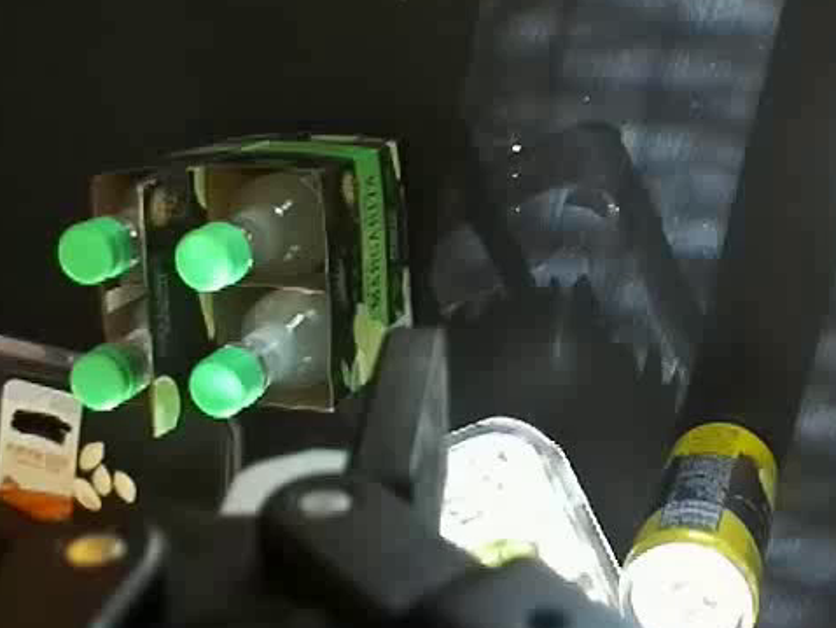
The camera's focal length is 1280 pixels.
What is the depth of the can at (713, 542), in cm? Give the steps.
Real size ≈ 5.1 cm
Edge pixels: (649, 516), (764, 564)
Size in the image = √((764 - 649)² + (564 - 516)²) = 125 px
Depth = focal length · real size / size in the image = 1280 · 5.1 / 125 = 52.2 cm
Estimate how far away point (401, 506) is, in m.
0.118
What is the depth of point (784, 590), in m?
0.662
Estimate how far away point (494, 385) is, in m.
0.682
